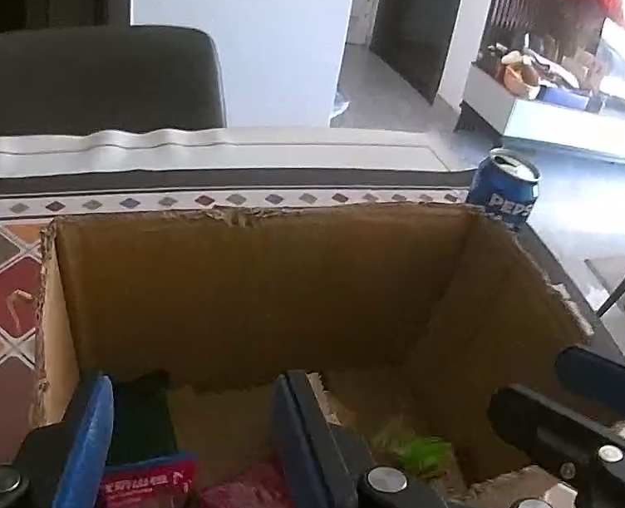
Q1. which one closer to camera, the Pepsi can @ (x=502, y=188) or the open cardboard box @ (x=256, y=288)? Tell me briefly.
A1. It looks like the open cardboard box is nearer.

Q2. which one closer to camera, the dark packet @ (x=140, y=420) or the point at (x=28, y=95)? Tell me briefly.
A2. It looks like the dark packet @ (x=140, y=420) is nearer.

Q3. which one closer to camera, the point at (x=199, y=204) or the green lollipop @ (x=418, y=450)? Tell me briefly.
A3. It looks like the green lollipop @ (x=418, y=450) is nearer.

